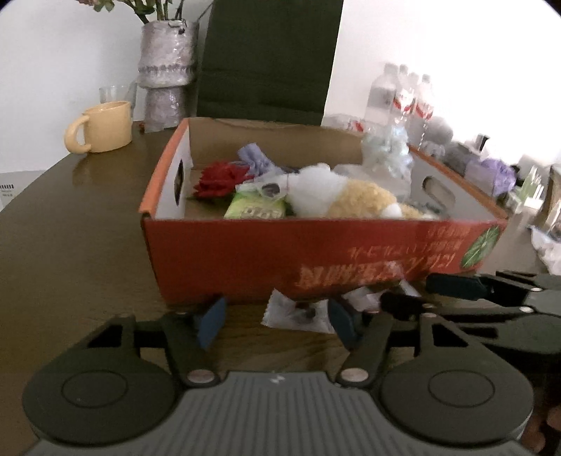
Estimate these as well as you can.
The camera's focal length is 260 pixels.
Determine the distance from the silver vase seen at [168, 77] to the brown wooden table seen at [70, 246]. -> 402 millimeters
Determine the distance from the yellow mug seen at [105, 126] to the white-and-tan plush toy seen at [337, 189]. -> 401 millimeters
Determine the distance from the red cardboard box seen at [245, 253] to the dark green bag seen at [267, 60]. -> 444 millimeters
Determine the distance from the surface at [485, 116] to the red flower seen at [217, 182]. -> 851 millimeters
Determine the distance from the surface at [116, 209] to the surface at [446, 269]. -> 339 millimeters
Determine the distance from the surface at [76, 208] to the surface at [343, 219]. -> 286 millimeters
